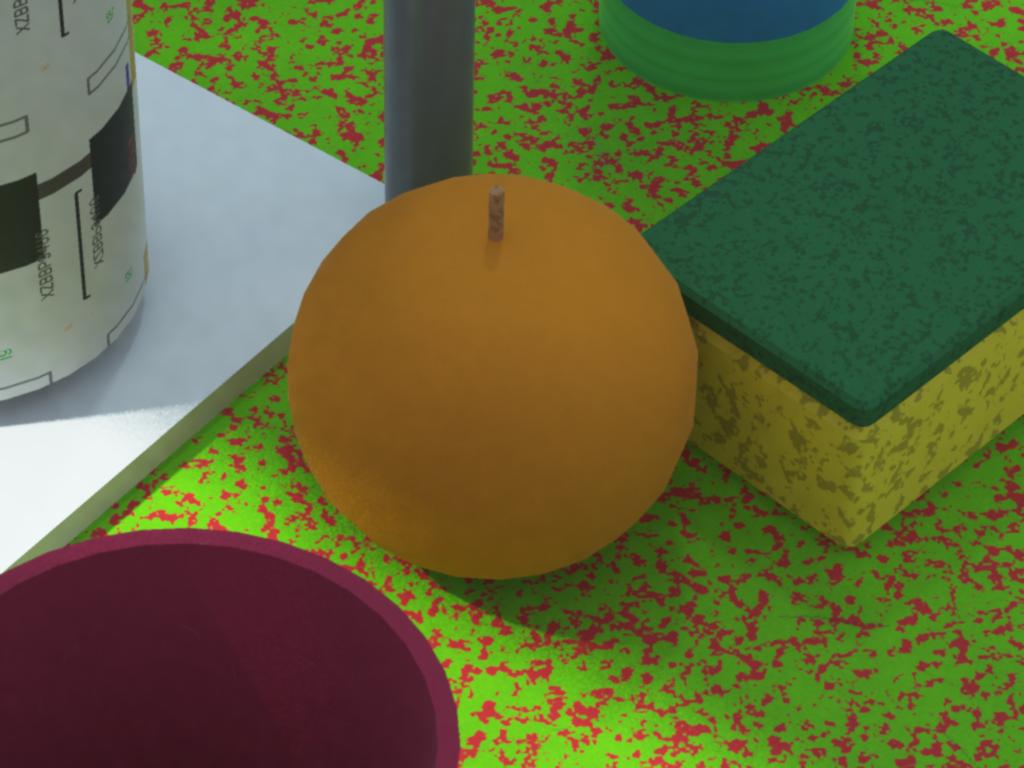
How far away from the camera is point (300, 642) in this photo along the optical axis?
21.29 inches

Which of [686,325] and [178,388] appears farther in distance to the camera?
[178,388]

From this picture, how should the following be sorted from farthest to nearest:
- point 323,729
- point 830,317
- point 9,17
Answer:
point 830,317 → point 9,17 → point 323,729

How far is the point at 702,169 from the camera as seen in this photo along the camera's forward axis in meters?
0.73

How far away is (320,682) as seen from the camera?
54.3 cm

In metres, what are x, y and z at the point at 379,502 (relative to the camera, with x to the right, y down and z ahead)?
(-0.022, 0.019, 0.623)

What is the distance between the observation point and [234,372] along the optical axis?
0.68m

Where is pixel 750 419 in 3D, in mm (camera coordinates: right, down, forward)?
(41, 6, 658)

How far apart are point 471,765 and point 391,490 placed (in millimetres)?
47

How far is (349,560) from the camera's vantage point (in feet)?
2.15

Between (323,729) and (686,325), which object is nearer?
(323,729)

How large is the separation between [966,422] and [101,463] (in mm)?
150

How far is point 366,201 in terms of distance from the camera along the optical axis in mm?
712

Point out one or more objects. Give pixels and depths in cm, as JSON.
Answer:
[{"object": "sponge", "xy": [863, 290], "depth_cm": 65.3}]

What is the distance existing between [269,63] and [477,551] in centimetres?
15.9

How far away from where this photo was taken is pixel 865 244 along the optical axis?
2.170ft

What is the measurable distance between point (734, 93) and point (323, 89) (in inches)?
3.15

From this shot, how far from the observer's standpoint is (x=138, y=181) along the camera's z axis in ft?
2.19
